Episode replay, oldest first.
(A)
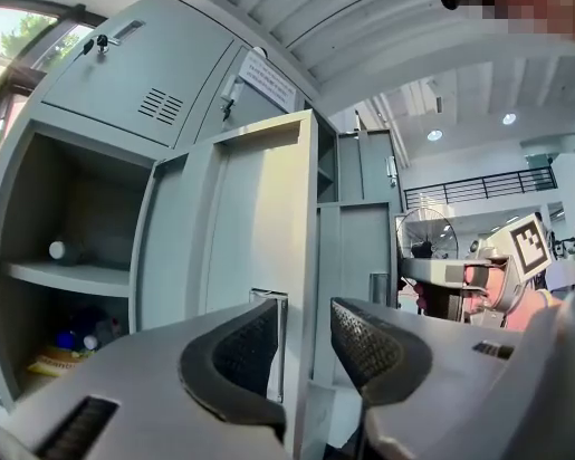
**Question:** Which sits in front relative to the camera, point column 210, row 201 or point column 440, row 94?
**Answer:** point column 210, row 201

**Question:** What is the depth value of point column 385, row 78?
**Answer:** about 93.9 centimeters

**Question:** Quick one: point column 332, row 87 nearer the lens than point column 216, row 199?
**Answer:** no

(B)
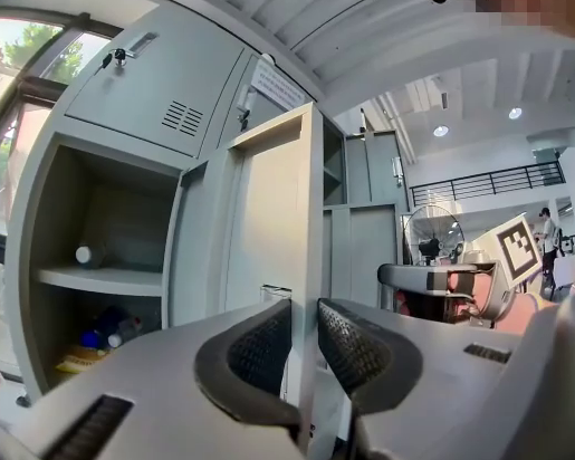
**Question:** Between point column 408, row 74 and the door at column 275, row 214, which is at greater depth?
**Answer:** point column 408, row 74

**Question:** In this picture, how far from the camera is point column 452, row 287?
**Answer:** about 12.1 centimeters

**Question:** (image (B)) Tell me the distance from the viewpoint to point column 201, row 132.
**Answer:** about 28.5 centimeters

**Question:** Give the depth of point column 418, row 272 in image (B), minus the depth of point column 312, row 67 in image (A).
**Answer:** -102.7 centimeters

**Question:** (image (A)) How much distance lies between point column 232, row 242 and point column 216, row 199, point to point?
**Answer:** about 5.4 centimeters

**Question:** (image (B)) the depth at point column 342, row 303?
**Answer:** about 10.2 centimeters

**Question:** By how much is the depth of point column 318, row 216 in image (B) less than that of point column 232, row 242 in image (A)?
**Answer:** 3.0 centimeters

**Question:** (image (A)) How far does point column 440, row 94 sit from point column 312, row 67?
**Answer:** about 443.3 centimeters

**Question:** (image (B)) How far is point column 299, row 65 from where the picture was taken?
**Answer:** about 109.1 centimeters

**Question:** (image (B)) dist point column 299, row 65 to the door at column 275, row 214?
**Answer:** about 171.3 centimeters

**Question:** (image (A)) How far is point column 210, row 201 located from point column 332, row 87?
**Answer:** about 173.3 centimeters

